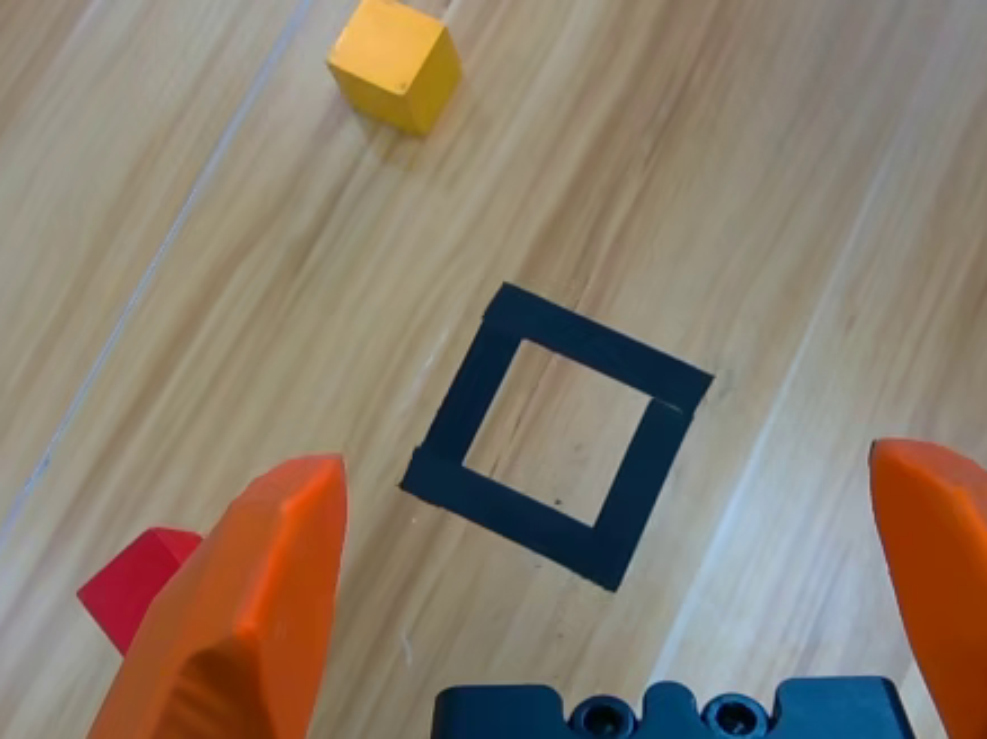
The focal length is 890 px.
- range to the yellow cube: 37.7 centimetres
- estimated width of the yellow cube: 5.3 centimetres
